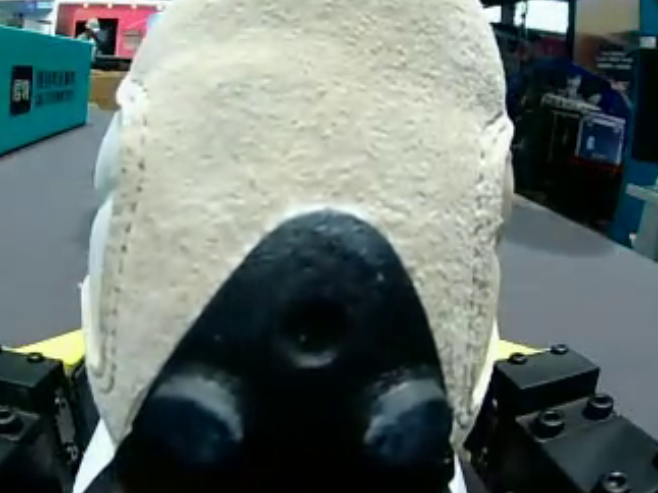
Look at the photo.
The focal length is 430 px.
Weighing the spot at pixel [21, 247] against the spot at pixel [636, 117] for camera distance, the nearer is the spot at pixel [21, 247].
The segment joining the spot at pixel [526, 404] and the spot at pixel [636, 117] has a length of 1269 mm.
Of the two, the spot at pixel [349, 180] and the spot at pixel [41, 60], the one nearest the camera is the spot at pixel [349, 180].
From the lens, the spot at pixel [469, 200] is about 61 mm away.
The spot at pixel [481, 153] lies at roughly 62 mm from the camera.
